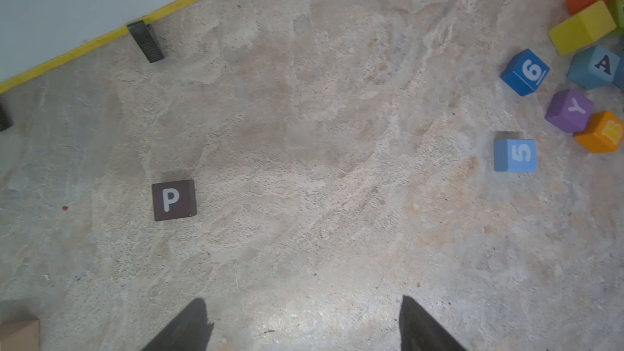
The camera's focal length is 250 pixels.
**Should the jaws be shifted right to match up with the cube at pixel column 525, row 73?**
yes

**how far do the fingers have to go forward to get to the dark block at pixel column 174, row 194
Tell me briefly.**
Approx. 4.2 inches.

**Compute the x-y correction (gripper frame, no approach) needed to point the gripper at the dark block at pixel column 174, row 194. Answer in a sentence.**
Move 4.2 inches to the left and 0.9 inches down.

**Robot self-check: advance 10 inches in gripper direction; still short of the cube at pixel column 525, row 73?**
no

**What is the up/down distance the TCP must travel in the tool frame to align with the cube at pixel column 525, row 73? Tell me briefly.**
2.1 inches up relative to the gripper axis.

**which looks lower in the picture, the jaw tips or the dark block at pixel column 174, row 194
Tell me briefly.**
In the picture, the jaw tips appear lower than the dark block at pixel column 174, row 194.

